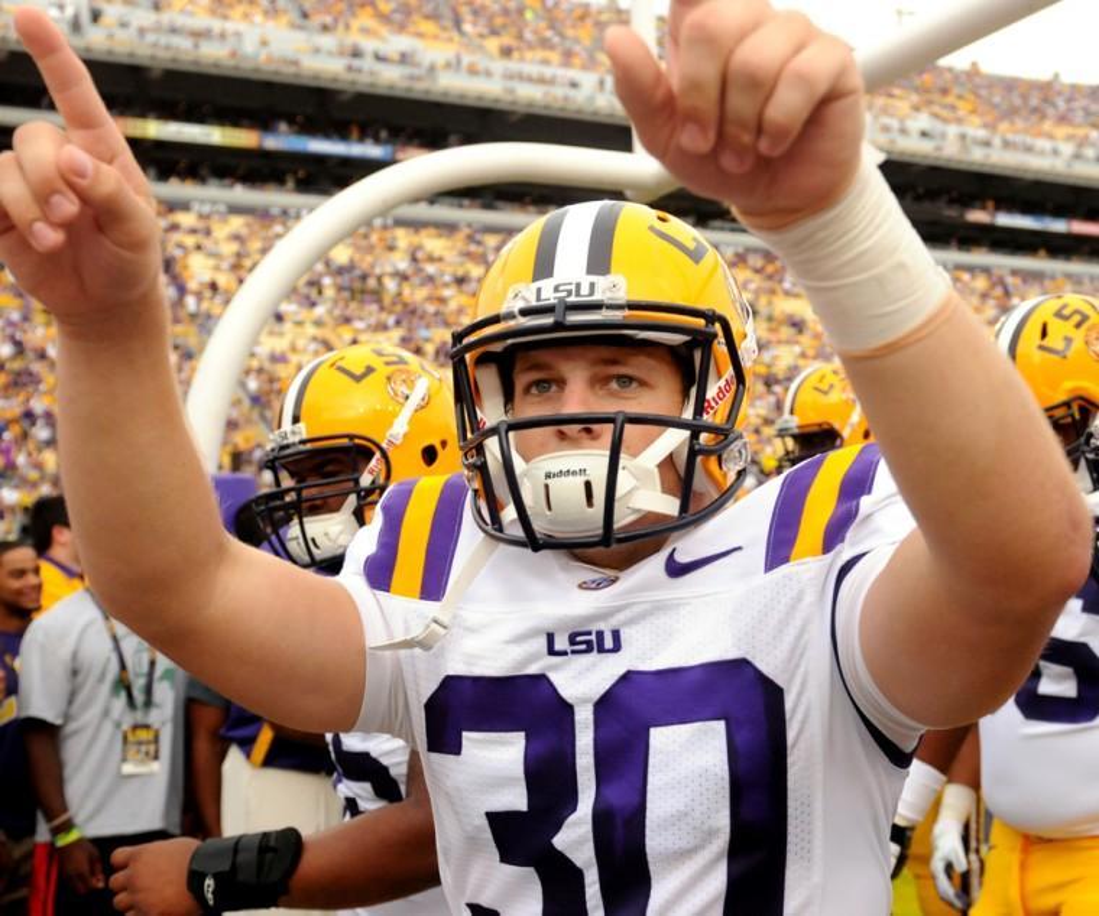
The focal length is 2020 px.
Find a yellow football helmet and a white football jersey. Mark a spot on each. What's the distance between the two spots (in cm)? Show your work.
Yellow football helmet: at (610, 308), depth ≈ 187.0 cm
White football jersey: at (648, 705), depth ≈ 178.6 cm
Difference in the image plane ≈ 36.0 cm
Depth difference = 187.0 − 178.6 = 8.4 cm
Distance = √(difference in the image plane² + depth difference²) = √(36.0² + 8.4²) = 37.0 cm
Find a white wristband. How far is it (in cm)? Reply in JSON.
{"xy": [862, 266], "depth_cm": 148.2}
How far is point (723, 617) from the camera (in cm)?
180.1
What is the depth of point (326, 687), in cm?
183.6
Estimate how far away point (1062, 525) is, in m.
1.50
